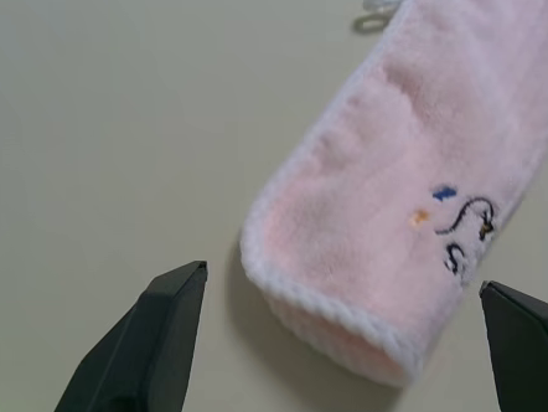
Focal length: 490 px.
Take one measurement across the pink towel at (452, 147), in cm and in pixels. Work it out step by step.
Actual size ≈ 10.5 cm
Endpoints: (344, 85), (525, 190)
Size in pixels = √((525 − 344)² + (190 − 85)²) = 209 px
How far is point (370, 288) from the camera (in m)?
0.193
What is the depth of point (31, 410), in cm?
19.9
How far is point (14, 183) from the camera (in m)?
0.248
